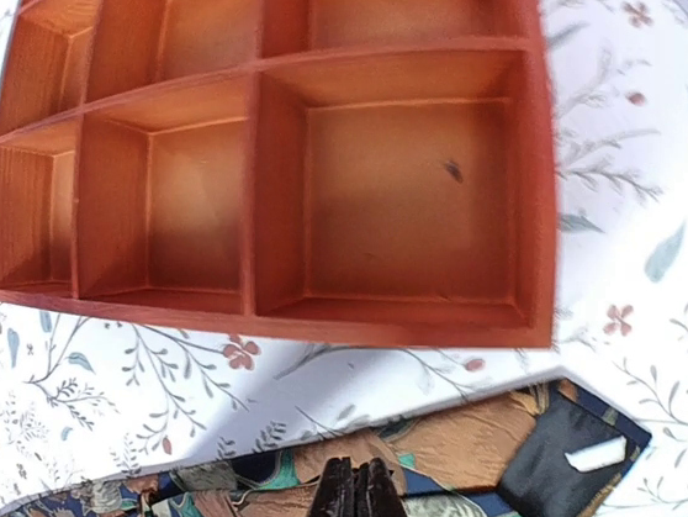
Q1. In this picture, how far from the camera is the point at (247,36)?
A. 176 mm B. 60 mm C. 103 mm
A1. A

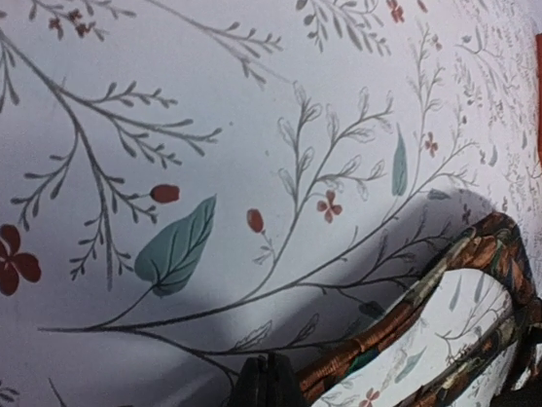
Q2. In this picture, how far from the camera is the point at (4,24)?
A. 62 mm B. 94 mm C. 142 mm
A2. A

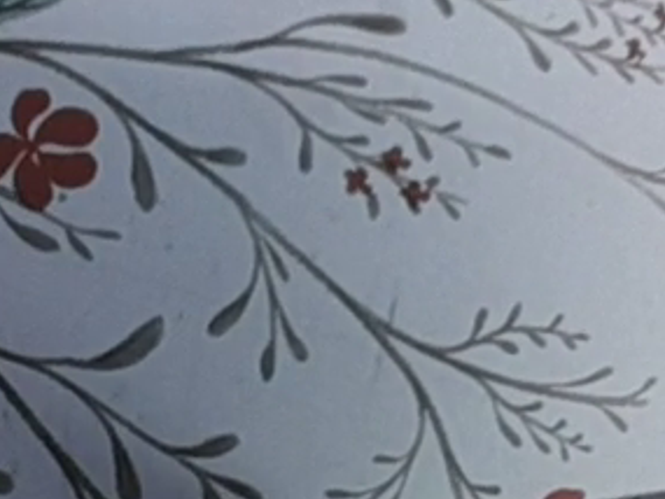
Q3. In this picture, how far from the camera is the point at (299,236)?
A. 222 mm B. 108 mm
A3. B

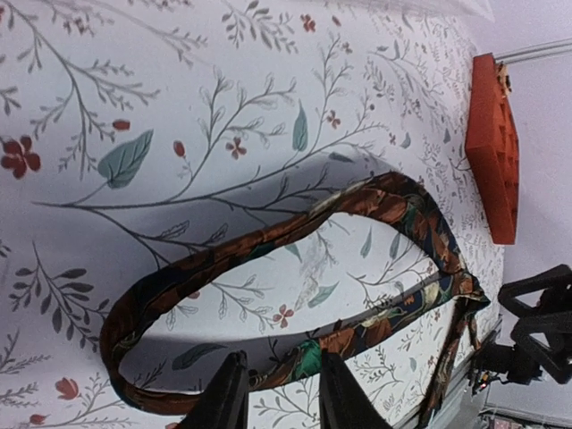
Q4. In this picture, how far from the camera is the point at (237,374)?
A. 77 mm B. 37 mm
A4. A

